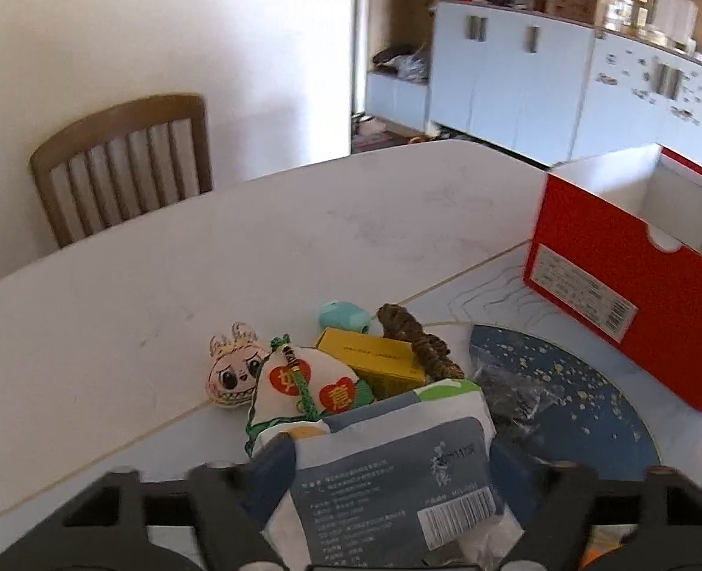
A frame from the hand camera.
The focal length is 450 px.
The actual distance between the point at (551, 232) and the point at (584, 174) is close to 12.3 centimeters.
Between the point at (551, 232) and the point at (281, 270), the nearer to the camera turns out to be the point at (551, 232).
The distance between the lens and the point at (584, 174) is 38.3 centimeters.
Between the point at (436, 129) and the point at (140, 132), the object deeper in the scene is the point at (436, 129).
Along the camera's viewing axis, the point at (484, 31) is 207.2 centimeters out.
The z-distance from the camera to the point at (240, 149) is 124.4 centimeters.
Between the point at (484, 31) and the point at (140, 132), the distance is 191.6 centimeters.
